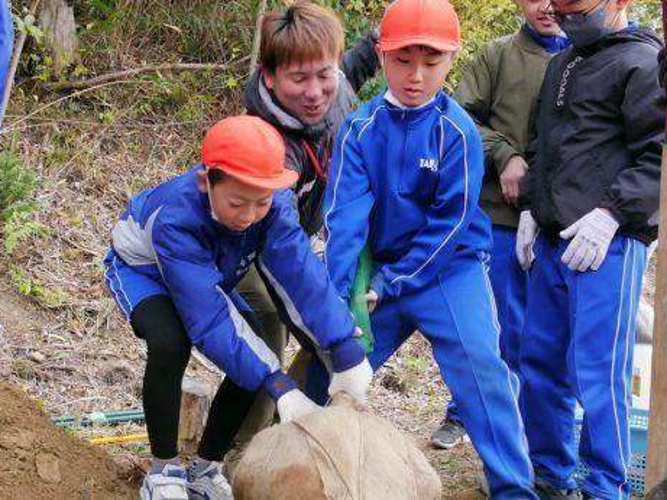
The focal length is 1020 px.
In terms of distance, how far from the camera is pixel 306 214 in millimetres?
4280

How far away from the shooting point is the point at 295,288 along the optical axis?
11.5ft

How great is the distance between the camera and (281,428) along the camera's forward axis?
321 centimetres

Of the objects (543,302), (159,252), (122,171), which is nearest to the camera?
(159,252)

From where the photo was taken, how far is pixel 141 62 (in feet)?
25.7

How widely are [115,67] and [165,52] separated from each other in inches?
19.6

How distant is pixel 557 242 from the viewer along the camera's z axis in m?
4.00

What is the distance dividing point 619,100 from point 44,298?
3507 millimetres

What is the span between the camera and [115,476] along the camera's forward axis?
3736 mm

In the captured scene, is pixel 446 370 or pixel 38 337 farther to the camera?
pixel 38 337

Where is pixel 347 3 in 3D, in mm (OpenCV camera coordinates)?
(111, -1907, 7874)

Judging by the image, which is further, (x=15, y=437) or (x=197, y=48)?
(x=197, y=48)

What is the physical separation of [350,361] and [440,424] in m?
2.05

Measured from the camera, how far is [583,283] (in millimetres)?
3848

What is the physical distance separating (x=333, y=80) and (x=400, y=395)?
265cm

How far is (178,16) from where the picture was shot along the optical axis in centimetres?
796

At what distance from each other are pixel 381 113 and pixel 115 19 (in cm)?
429

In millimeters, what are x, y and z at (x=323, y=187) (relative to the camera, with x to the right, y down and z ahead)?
(-42, -260, 4205)

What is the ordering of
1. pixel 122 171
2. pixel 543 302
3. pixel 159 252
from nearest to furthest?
pixel 159 252
pixel 543 302
pixel 122 171

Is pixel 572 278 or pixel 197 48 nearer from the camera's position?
pixel 572 278

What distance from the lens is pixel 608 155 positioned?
12.8ft

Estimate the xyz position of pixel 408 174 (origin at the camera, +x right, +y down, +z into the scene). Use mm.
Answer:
(283, -287, 3855)

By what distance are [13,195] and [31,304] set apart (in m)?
0.63
